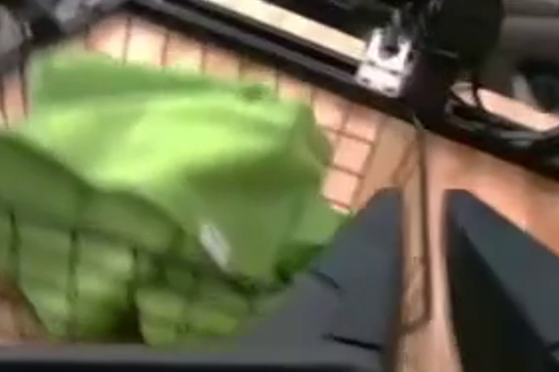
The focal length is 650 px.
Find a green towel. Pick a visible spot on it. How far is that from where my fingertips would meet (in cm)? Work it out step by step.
Where the fingertips would meet: pixel (430, 223), depth ≈ 11.0 cm
Green towel: pixel (156, 172), depth ≈ 35.7 cm
Forward = object depth − fingertip depth = 35.7 − 11.0 = 24.7 cm
Right of the fingertips ≈ -12.9 cm
Down from the fingertips ≈ 1.5 cm
Total distance = √(forward² + right² + down²) = √(24.7² + (-12.9)² + 1.5²) = 27.9 cm
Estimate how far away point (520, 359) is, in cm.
6.9
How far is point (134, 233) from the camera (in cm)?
36.3
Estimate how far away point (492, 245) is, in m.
0.082
